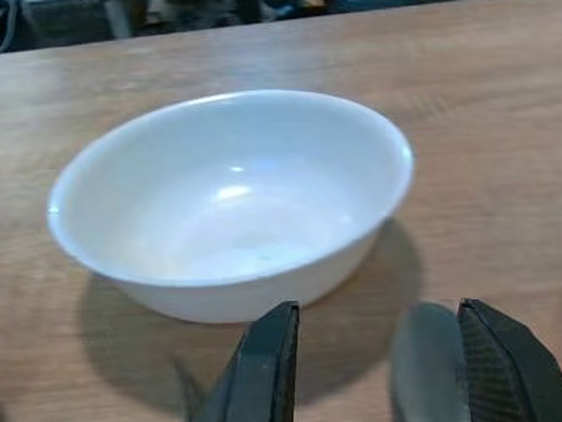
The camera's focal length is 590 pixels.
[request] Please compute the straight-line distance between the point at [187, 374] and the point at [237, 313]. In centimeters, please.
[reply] 3.2 cm
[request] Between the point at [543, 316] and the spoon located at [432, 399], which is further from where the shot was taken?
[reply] the point at [543, 316]
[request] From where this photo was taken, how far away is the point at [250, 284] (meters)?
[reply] 0.205 m
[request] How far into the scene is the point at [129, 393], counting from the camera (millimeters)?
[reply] 229 mm
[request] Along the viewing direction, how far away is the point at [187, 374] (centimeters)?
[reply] 23.2 cm
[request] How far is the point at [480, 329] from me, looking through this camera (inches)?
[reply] 3.7 in
